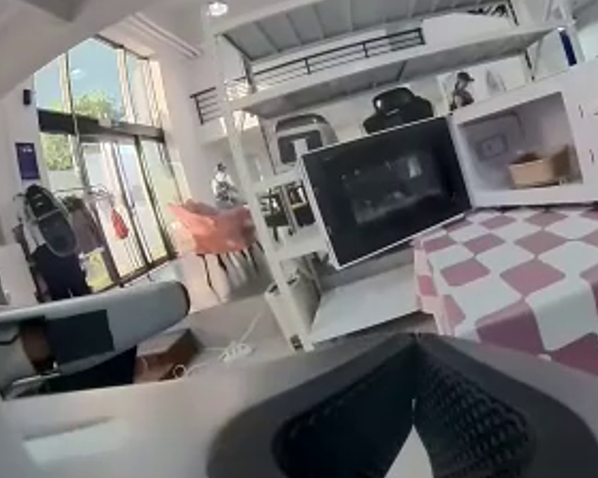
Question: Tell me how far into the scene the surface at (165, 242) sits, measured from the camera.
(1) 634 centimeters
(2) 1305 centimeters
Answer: (1) 634 centimeters

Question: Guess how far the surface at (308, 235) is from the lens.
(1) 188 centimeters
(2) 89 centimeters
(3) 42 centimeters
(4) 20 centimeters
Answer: (1) 188 centimeters

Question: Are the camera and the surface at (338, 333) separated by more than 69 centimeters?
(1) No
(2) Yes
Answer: (2) Yes

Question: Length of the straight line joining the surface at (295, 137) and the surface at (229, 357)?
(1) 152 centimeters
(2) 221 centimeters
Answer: (1) 152 centimeters

